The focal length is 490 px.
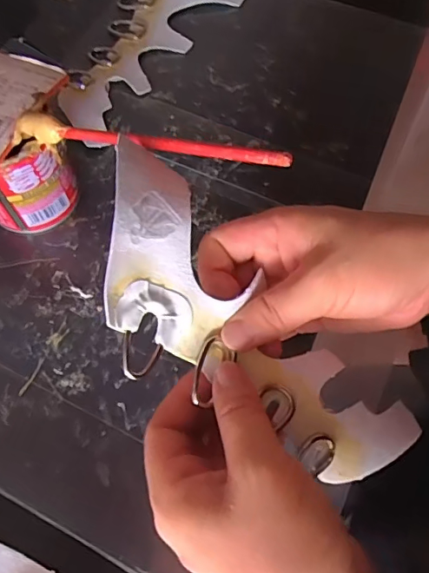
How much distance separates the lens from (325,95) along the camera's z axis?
14.64 inches

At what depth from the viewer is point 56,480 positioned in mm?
257

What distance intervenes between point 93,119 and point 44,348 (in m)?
0.17

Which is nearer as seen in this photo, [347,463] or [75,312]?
[347,463]

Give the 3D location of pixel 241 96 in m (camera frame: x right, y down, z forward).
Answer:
(0.021, -0.145, 0.374)

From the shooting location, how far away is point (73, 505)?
0.25 metres

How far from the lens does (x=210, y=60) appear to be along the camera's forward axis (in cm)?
39.2

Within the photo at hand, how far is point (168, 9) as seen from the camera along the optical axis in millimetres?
411

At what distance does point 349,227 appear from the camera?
0.22m

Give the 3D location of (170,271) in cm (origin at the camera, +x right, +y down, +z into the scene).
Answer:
(-1.9, -0.7, 21.6)

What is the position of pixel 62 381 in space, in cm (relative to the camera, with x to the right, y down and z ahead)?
(-8.8, 5.5, 28.6)

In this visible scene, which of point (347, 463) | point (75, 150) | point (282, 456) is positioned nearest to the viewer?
point (282, 456)

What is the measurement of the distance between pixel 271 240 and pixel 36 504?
176 millimetres

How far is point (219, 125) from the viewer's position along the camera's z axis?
36.4 cm

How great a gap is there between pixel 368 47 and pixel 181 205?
263 mm

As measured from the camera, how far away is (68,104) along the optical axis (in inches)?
14.31

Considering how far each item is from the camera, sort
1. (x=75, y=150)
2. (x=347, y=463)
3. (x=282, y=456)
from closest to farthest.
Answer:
(x=282, y=456), (x=347, y=463), (x=75, y=150)

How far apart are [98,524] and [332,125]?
0.30 m

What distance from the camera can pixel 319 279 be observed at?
8.28 inches

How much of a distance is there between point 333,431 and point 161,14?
1.167 feet

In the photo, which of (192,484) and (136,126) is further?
(136,126)

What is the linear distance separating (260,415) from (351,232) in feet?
0.28

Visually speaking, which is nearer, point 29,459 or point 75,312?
point 29,459
